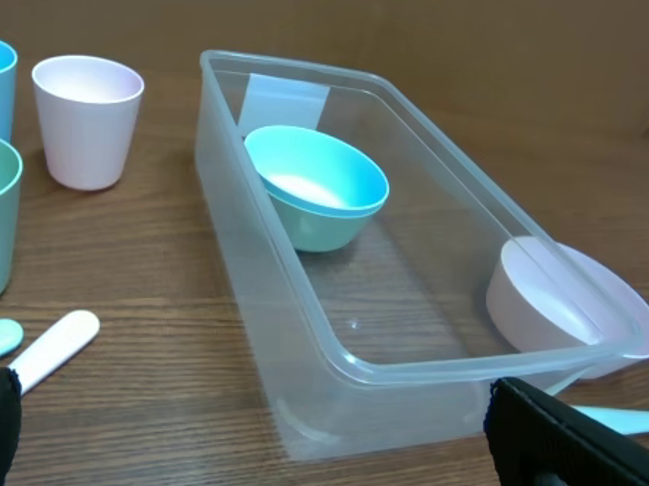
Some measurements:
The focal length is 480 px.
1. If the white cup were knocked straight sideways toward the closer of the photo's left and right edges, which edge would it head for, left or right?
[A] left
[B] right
A
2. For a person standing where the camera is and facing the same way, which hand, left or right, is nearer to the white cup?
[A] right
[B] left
B
